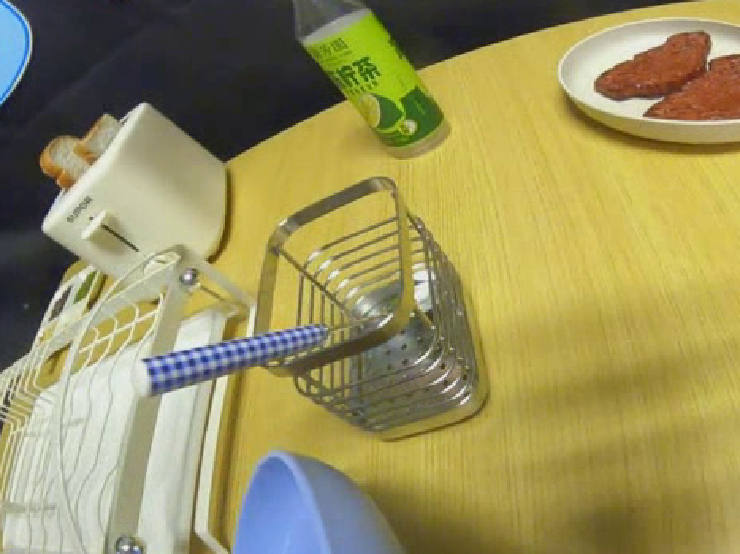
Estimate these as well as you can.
* **distance camera to pixel 417,98:** 0.400 m
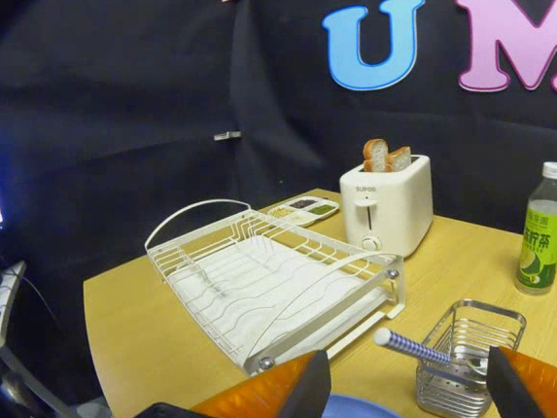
* **distance camera to the spoon at 417,349:** 0.179 m
